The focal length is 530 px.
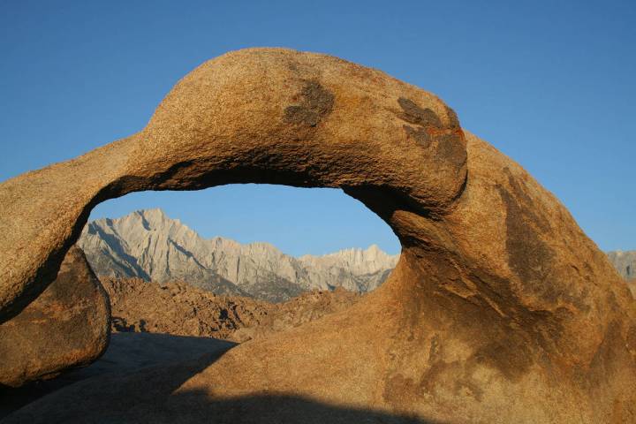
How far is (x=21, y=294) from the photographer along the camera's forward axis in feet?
9.98

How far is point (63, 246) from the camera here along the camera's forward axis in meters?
3.21

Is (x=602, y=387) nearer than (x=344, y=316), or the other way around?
(x=602, y=387)

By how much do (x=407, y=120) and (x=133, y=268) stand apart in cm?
4884

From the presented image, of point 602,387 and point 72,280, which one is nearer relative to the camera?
point 602,387

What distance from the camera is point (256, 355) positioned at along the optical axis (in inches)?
208

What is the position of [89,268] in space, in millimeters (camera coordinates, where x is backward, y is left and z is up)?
(-6270, 2699, -673)

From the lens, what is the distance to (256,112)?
11.4 ft

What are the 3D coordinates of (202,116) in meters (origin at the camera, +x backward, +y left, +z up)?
(-3.41, 0.74, 0.62)

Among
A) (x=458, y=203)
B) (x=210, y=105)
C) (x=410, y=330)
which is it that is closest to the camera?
(x=210, y=105)

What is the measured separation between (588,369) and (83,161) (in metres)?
4.46

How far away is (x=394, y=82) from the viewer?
4211mm

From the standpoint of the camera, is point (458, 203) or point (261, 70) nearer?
point (261, 70)

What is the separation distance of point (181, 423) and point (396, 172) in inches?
105

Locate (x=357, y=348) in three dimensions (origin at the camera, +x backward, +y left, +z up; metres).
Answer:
(-5.30, -0.39, -1.36)

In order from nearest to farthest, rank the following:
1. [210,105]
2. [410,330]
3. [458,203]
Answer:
[210,105], [458,203], [410,330]

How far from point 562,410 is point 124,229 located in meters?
58.2

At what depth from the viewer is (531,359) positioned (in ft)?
15.6

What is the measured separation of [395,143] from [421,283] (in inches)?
73.1

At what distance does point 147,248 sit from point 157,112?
54159 millimetres

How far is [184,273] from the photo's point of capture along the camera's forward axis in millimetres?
50281

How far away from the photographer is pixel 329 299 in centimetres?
1293

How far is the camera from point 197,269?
167 feet
